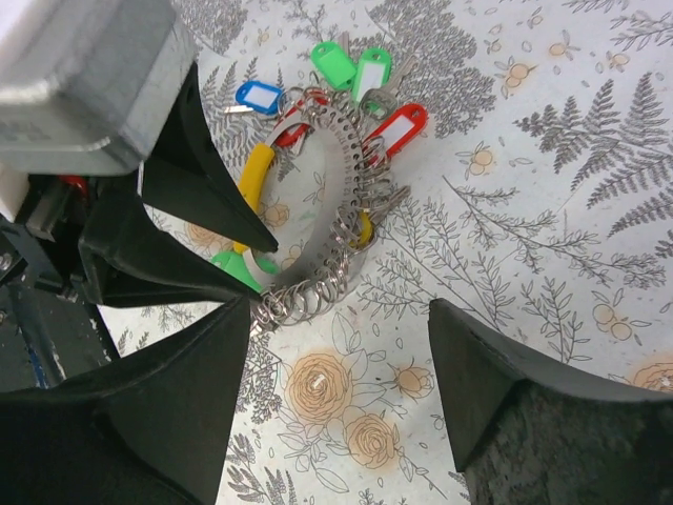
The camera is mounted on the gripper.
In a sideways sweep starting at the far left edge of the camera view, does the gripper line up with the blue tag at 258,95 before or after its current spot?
before
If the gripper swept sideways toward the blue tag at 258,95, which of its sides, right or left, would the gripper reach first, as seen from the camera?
right
